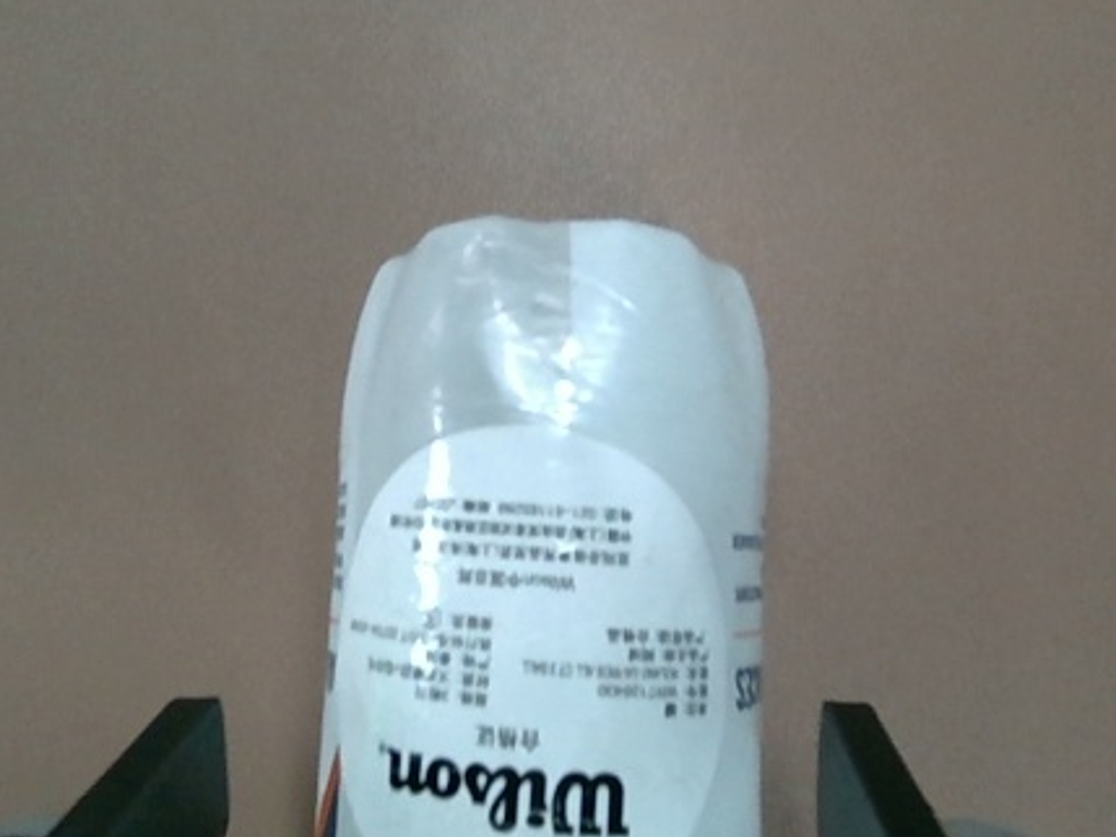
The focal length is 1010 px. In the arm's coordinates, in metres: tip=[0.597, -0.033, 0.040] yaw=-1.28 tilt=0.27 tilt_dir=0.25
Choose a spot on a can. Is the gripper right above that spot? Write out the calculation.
Can: pixel (550, 604)
Where the gripper would land: (522, 761)
Offset right in the image ≈ 0.006 m
Offset up in the image ≈ 0.026 m
Image right, in the arm's axes = (cos(yaw), sin(yaw)) = (cos(-1.28), sin(-1.28)) = (0.287, -0.958)
Image up, in the arm's axes = (-sin(yaw), cos(yaw)) = (0.958, 0.287)
Move = offset right * image right + offset up * image up = 0.006 * (0.287, -0.958) + 0.026 * (0.958, 0.287) = (0.027, 0.002) m
Goal = tip + move = (0.597, -0.033) + (0.027, 0.002) = (0.624, -0.031) m
Distance to move = sqrt(0.027^2 + 0.002^2) = 0.027 m
Lined up (within 0.02 m)? 0.027 >= 0.02, so no
